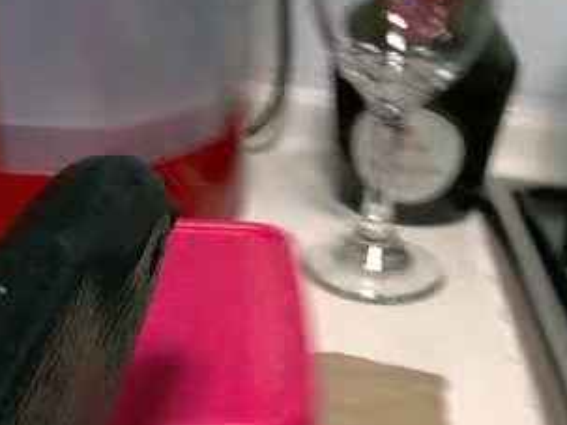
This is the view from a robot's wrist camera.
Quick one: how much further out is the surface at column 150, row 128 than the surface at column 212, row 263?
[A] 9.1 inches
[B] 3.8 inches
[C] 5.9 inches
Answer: [B]
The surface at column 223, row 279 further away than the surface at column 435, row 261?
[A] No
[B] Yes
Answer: [A]
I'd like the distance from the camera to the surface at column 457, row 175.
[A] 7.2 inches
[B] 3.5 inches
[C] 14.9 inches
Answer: [C]
